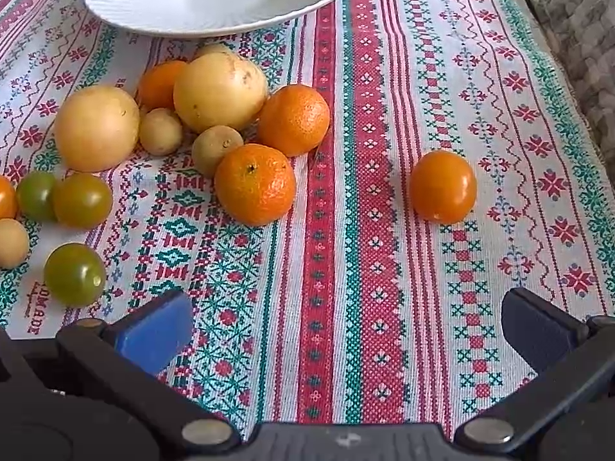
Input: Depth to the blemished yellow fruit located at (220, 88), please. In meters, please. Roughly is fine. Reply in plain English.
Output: The range from the camera to the blemished yellow fruit located at (220, 88) is 0.23 m.
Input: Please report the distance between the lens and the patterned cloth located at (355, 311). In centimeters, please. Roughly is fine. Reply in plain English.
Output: From the lens, the patterned cloth located at (355, 311) is about 20 cm away.
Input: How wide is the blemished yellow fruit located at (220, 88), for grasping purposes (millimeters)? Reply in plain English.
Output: The blemished yellow fruit located at (220, 88) measures 49 mm across.
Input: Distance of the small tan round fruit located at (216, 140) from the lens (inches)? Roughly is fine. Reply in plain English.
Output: In this image, the depth of the small tan round fruit located at (216, 140) is roughly 9 in.
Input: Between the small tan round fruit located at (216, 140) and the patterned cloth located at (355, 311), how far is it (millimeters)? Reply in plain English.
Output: The segment joining the patterned cloth located at (355, 311) and the small tan round fruit located at (216, 140) has a length of 105 mm.
